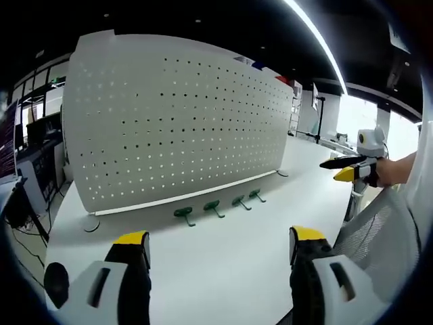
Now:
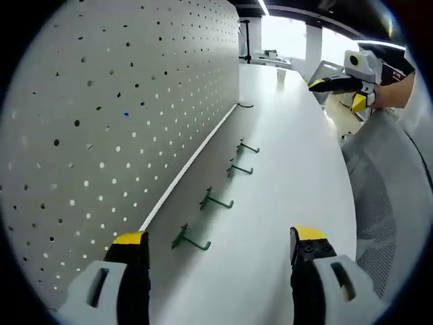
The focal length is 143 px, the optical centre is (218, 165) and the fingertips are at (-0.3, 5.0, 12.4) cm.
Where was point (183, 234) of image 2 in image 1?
[186, 213]
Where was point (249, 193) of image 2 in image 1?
[238, 218]
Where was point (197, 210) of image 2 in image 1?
[202, 209]
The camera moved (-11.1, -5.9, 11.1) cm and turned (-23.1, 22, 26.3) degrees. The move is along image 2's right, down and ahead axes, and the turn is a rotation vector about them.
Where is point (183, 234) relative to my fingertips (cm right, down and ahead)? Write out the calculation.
In image 1: (186, 213)
Lens distortion: small
Without the rotation = (186, 213) rotated by (23.1, -22, -26.3) degrees = (141, 180)
Parallax in y = 180 − 234 = -54 px
Pixels from centre = 180 − 165 = 15 px
Depth = (focal length × move down − pixels from centre × move ahead) ÷ parallax = (143 × (-5.9) − 15 × 11.1) ÷ (-54) = (-843.7 − 166.5) ÷ (-54) = -1010.2 ÷ (-54) = 18.7 cm
Right of the camera ≈ -5.0 cm
Down from the camera ≈ 9.9 cm
Offset = (right, down, depth) − fingertips = (-5.0, 9.9, 18.7) − (-0.3, 5.0, 12.4) = (-4.7, 4.9, 6.3) cm
Between the fingers? no
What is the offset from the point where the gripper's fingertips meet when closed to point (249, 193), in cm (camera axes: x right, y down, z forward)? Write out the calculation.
In image 1: (238, 218)
Lens distortion: small
Without the rotation = (238, 218) rotated by (23.1, -22, -26.3) degrees = (191, 158)
Parallax in x = 191 − 249 = -58 px
Pixels from centre = 191 − 218 = -27 px
Depth = (focal length × move right − pixels from centre × move ahead) ÷ parallax = (143 × (-11.1) − (-27) × 11.1) ÷ (-58) = (-1587.3 − (-299.7)) ÷ (-58) = -1287.6 ÷ (-58) = 22.2 cm
Right of the camera ≈ 4.9 cm
Down from the camera ≈ 4.5 cm
Offset = (right, down, depth) − fingertips = (4.9, 4.5, 22.2) − (-0.3, 5.0, 12.4) = (5.2, -0.5, 9.8) cm
Between the fingers? no
